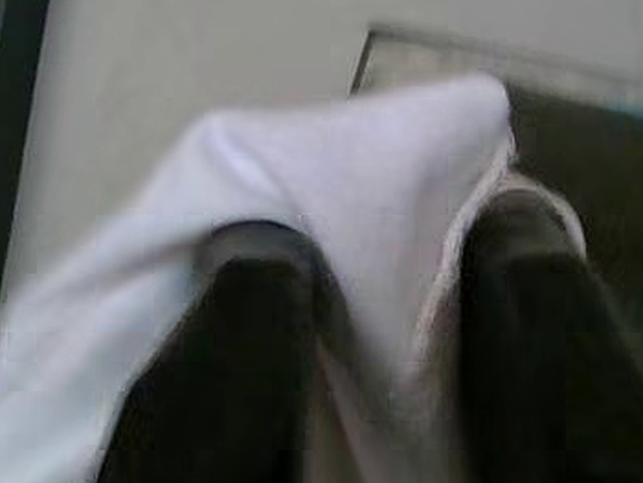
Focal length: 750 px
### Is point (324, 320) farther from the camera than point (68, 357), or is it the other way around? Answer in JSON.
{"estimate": "point (68, 357)"}

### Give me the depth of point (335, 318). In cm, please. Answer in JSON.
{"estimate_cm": 7.8}

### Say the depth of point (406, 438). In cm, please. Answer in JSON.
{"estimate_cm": 8.1}

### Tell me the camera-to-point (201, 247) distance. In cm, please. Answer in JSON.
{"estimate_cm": 9.0}

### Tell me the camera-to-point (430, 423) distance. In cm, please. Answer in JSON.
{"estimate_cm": 8.1}

